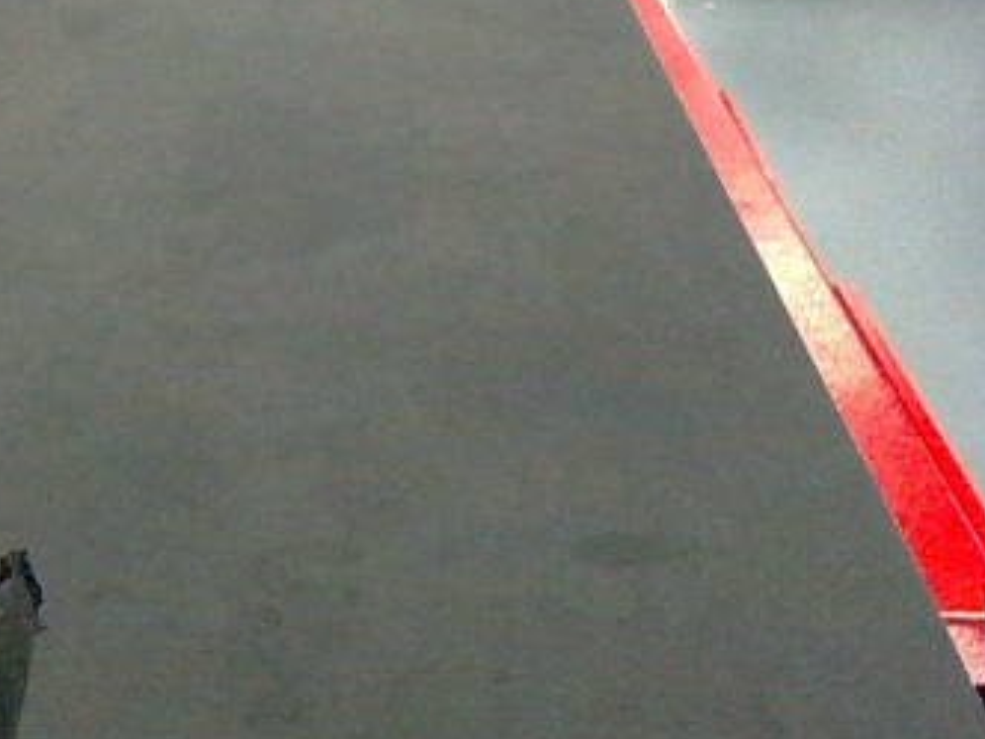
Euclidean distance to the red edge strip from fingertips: 15 in
